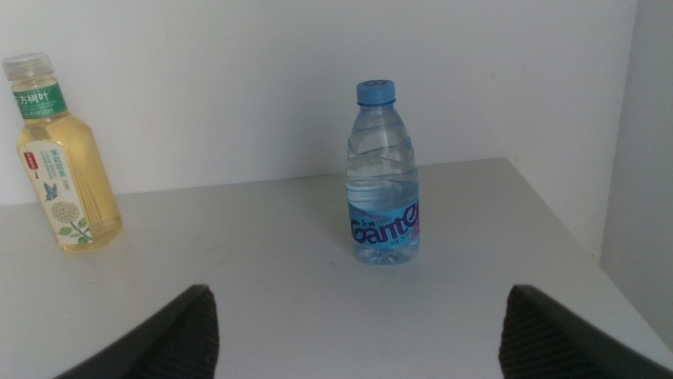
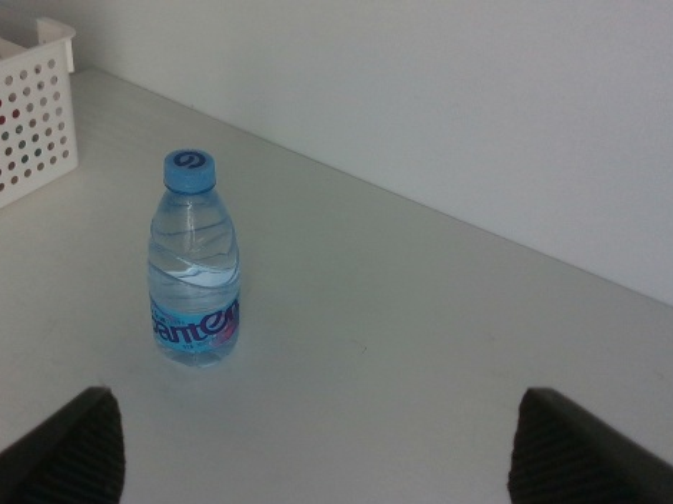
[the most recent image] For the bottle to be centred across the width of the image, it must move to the right.
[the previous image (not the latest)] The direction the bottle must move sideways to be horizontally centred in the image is right.
